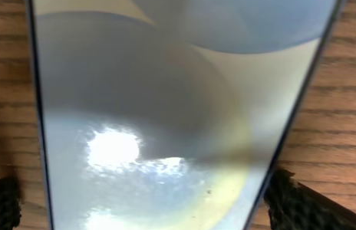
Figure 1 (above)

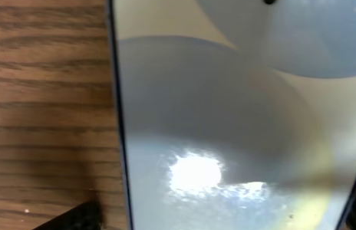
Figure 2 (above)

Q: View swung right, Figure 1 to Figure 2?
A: no
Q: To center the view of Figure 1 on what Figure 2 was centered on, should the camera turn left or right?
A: left
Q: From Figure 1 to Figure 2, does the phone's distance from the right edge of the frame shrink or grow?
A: shrink
